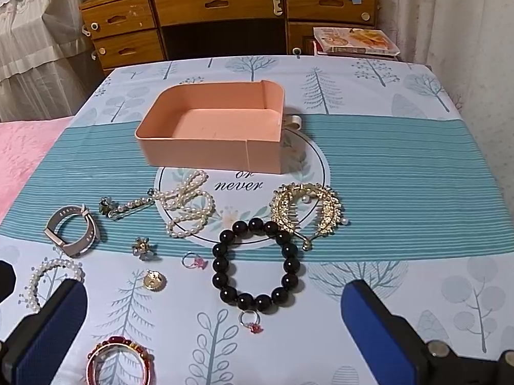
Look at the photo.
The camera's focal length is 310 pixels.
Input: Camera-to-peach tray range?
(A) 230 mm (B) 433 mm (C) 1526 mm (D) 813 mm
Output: (B)
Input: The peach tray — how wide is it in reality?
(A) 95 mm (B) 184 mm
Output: (B)
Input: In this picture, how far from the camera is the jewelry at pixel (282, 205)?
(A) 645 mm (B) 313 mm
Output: (B)
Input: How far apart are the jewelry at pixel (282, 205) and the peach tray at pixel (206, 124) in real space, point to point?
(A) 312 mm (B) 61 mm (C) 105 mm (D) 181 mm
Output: (D)
